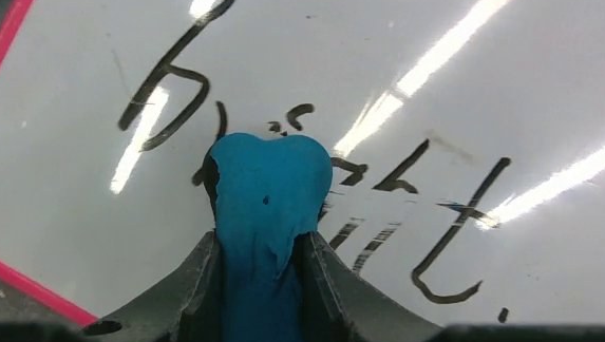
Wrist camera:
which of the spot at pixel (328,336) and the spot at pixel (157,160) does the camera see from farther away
the spot at pixel (157,160)
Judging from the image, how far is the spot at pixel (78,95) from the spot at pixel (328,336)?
about 122 millimeters
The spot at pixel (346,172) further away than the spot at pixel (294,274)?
yes
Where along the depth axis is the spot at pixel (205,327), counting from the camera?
about 85 millimeters
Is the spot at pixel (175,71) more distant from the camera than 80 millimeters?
yes
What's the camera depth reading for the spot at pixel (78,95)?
about 151 millimeters
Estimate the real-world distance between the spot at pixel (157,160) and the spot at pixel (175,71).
about 31 millimeters
